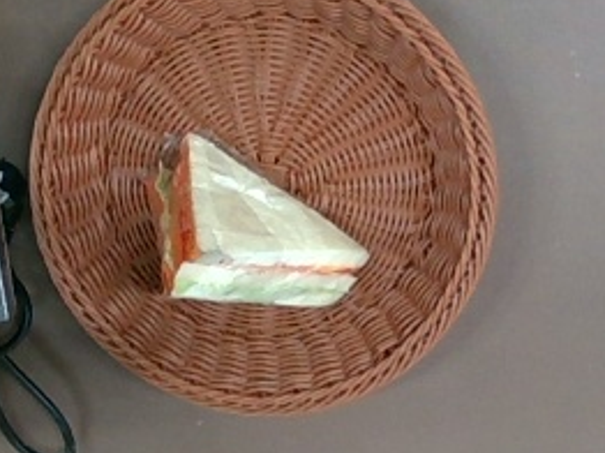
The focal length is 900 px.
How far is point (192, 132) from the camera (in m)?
0.58
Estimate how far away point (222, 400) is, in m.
0.59
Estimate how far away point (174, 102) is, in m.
0.58
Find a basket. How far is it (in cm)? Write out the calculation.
Pixel: (405, 52)
Opposite edges: (31, 182), (497, 182)
Apparent size = 497 − 31 = 466 px
True size ≈ 28.8 cm
Depth = focal length × true size / apparent size = 900 × 28.8 / 466 = 55.6 cm
